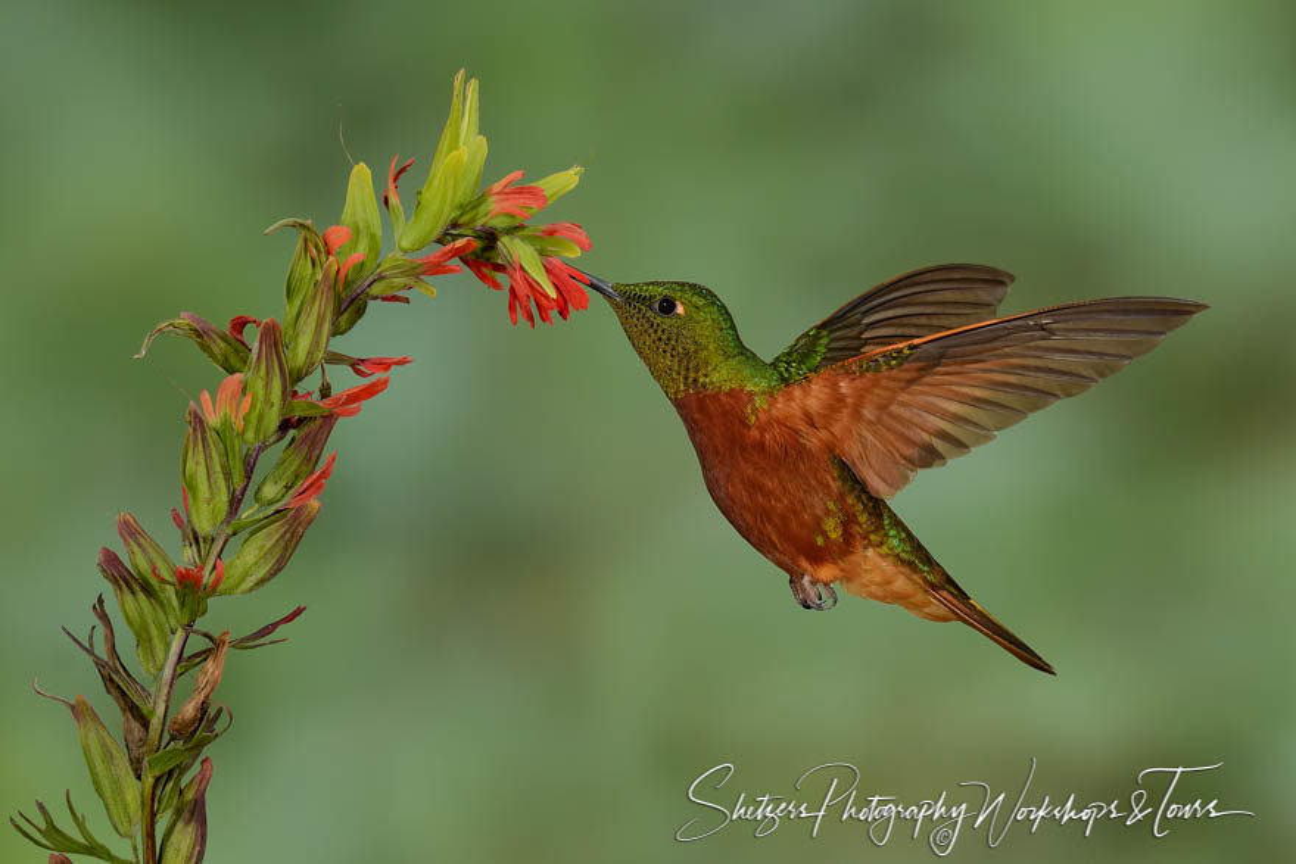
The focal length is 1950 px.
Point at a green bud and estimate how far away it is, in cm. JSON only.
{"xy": [108, 770], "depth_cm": 31.8}
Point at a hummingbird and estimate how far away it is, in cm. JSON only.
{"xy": [872, 414], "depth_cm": 39.4}
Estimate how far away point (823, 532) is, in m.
0.395
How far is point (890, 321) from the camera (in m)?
0.427
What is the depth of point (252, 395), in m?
0.317
